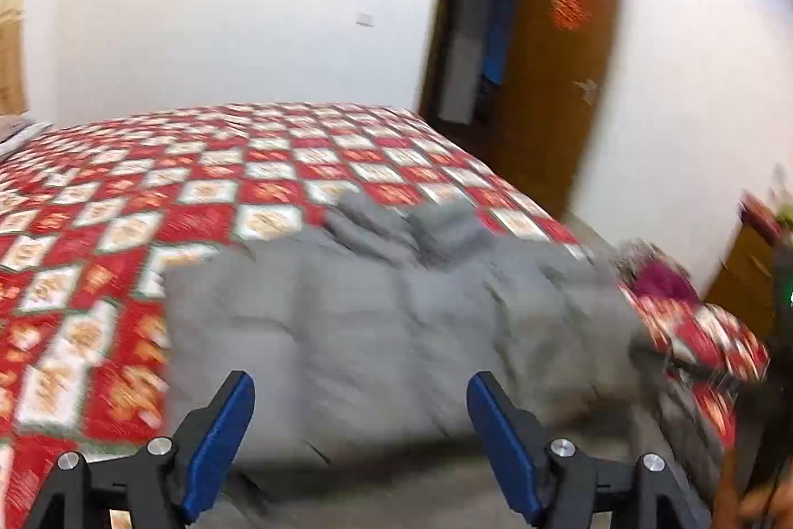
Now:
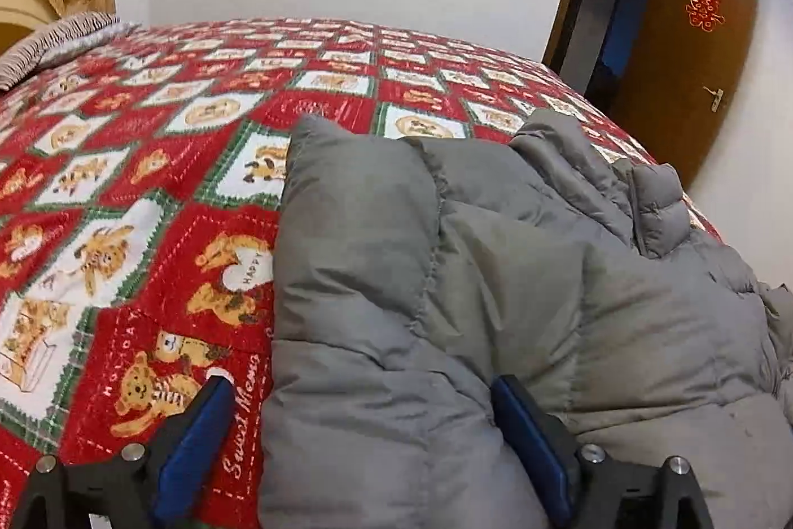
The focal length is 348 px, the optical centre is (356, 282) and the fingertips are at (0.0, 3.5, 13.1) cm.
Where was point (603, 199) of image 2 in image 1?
[387, 244]
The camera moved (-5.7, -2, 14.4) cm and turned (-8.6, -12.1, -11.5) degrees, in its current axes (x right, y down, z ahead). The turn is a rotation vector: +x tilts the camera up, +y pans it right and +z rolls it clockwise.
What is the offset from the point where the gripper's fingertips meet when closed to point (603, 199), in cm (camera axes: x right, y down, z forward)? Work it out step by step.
Match in image 1: (387, 244)
Lens distortion: too large to triangulate
Estimated depth ≈ 22.9 cm
Right of the camera ≈ 20.5 cm
Down from the camera ≈ -6.9 cm
From the fingertips = (right, down, depth) - fingertips = (20.5, -6.9, 22.9) - (0.0, 3.5, 13.1) = (20.5, -10.4, 9.8) cm
Between the fingers? no
